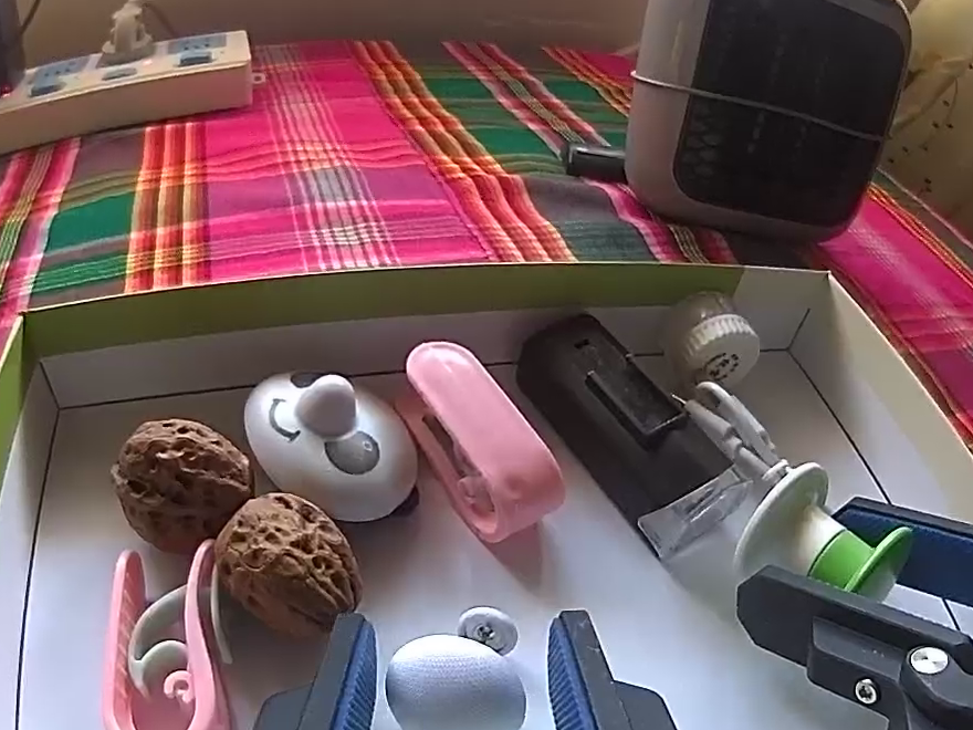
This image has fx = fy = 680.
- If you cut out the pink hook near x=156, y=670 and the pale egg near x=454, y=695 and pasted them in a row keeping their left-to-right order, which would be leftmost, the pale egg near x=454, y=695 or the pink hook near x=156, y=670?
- The pink hook.
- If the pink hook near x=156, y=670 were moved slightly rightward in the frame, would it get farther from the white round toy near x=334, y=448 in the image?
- No.
